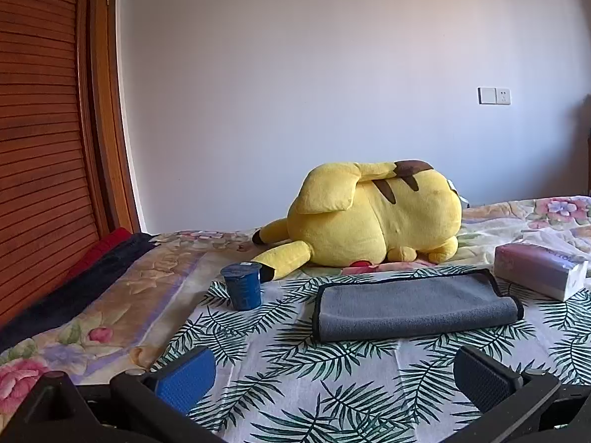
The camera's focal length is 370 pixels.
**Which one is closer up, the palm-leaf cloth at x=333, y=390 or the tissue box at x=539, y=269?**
The palm-leaf cloth

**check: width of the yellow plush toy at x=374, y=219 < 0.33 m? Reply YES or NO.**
YES

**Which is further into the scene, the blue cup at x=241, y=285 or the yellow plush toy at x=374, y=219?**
The yellow plush toy

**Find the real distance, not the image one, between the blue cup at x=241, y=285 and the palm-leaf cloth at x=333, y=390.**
24.5 cm

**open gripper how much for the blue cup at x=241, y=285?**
5.5 cm

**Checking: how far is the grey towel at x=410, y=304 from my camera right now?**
51.7 cm

